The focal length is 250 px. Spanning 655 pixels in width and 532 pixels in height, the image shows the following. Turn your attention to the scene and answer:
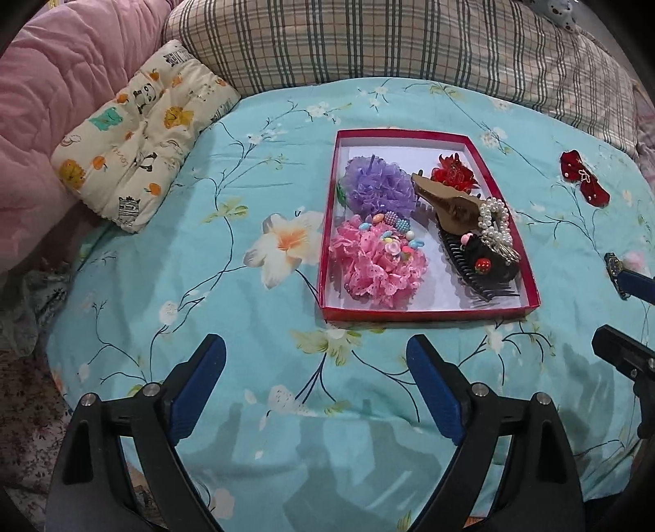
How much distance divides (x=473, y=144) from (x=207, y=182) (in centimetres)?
43.1

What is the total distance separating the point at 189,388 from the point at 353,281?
16.1 centimetres

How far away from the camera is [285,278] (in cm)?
25.1

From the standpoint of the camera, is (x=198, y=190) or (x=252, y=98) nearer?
(x=198, y=190)

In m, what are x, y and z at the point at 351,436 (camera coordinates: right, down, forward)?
(0.027, 0.127, 0.159)

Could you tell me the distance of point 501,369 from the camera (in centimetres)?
16.1

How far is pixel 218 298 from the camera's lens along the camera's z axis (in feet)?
0.836

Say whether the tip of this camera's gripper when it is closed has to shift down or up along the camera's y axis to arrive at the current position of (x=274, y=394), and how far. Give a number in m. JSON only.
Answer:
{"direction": "down", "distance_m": 0.068}

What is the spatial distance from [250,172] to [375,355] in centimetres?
32.3

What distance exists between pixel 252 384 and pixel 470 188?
32.8 centimetres

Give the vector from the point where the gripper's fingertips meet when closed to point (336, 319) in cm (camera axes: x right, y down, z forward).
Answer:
(1.8, 1.0, 8.7)

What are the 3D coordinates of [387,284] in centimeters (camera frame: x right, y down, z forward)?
(5.8, 1.3, 19.8)

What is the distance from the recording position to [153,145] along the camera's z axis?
0.399 m

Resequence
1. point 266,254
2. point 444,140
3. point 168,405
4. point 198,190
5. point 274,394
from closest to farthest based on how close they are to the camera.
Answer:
point 168,405 → point 274,394 → point 266,254 → point 444,140 → point 198,190

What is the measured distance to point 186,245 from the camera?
313mm

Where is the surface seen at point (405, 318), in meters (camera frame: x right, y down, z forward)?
(0.075, 0.042, 0.199)

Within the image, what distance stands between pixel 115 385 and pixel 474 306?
0.399m

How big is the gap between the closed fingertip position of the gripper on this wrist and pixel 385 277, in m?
0.090

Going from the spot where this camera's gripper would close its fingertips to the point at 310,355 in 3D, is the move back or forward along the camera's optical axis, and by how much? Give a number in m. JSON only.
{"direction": "forward", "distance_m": 0.069}

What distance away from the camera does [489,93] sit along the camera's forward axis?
1.199ft

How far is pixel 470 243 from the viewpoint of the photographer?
8.15 inches

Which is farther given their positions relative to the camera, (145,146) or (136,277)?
(145,146)

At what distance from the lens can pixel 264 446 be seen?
0.161 meters

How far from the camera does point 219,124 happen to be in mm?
454

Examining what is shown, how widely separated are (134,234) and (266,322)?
31.8 cm

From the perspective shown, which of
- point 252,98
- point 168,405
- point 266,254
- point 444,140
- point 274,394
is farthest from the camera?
point 252,98
